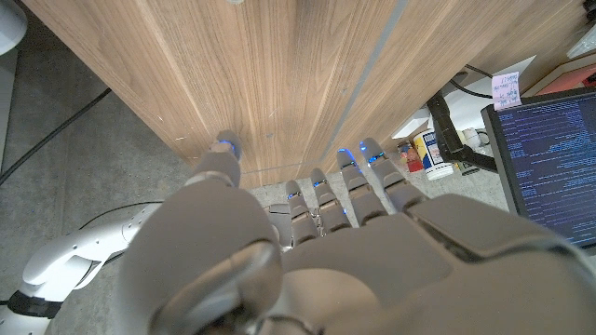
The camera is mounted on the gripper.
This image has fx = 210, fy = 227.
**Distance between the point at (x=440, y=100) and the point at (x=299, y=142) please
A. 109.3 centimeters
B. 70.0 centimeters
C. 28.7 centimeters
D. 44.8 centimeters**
D

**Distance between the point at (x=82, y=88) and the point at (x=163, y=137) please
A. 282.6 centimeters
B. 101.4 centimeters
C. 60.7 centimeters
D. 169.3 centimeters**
B

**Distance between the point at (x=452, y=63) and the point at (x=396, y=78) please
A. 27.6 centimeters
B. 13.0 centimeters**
B

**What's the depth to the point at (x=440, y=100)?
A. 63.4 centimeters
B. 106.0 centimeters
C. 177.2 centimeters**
A

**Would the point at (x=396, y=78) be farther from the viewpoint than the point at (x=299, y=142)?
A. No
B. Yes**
A

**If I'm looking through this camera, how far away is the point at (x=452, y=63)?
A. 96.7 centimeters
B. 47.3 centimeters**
B

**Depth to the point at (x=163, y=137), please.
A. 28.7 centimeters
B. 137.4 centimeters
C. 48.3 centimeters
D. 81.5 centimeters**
C

